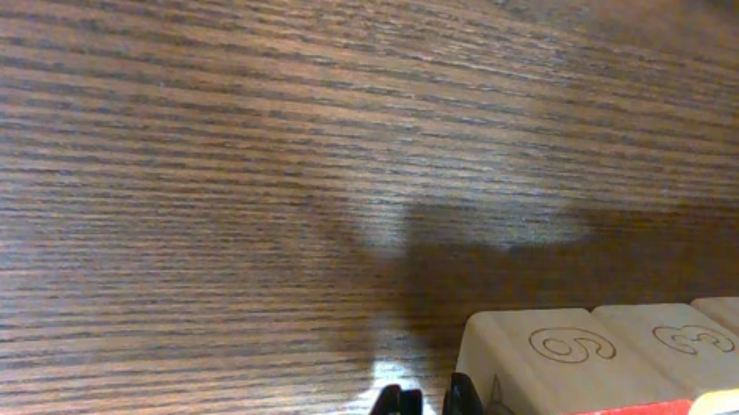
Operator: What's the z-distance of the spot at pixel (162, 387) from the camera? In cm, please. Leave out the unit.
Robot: 8.9
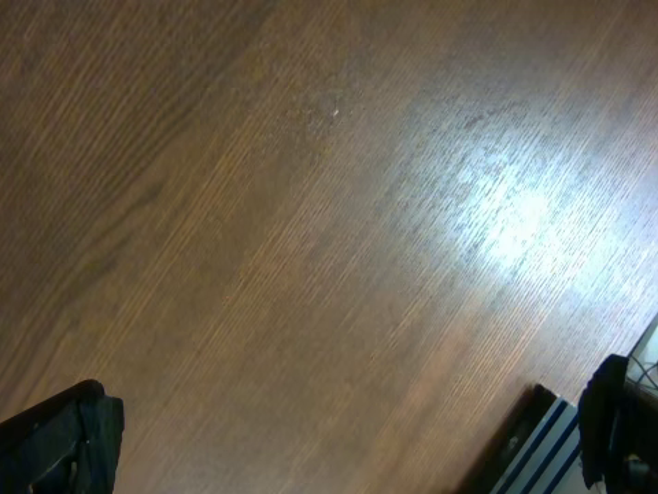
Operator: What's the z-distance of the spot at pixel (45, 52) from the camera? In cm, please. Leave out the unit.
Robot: 24.0
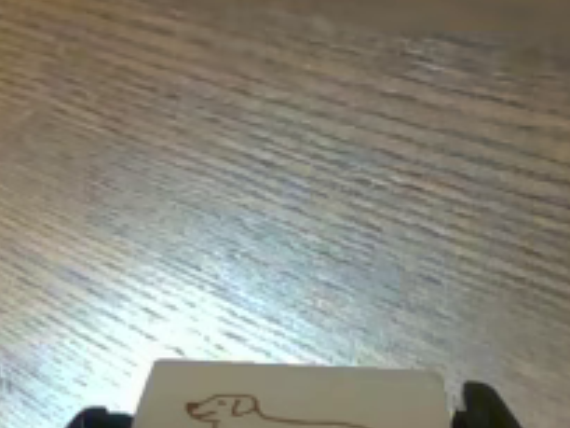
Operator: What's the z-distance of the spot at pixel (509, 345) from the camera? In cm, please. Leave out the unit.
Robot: 12.5
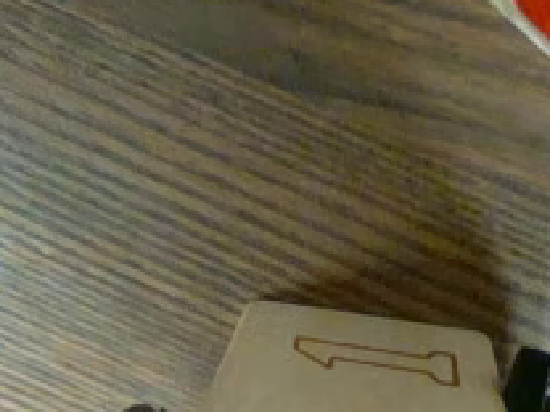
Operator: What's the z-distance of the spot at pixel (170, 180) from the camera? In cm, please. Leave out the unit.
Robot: 10.5
